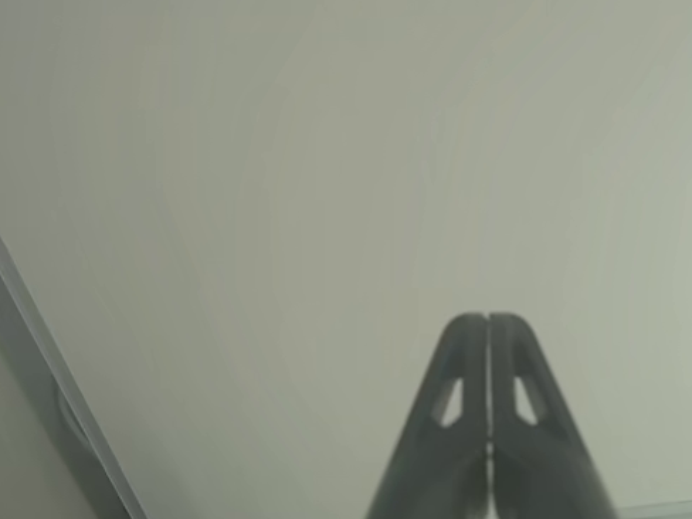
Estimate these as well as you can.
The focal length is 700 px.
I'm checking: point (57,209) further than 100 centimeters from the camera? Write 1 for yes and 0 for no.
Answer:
0
